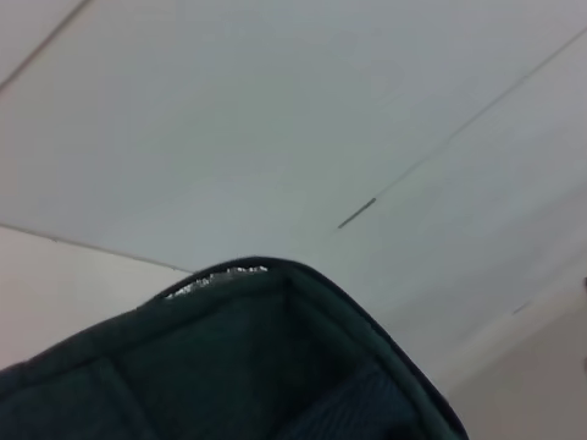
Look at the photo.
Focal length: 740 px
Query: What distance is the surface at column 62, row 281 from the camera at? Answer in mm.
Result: 471
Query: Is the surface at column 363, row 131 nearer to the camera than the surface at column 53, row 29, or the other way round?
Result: surface at column 53, row 29
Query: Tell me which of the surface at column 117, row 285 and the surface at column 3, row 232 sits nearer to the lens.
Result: surface at column 3, row 232
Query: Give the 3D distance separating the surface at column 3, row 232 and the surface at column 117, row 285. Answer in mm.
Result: 95
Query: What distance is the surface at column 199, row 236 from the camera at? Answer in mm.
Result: 579
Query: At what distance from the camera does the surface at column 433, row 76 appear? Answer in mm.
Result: 555
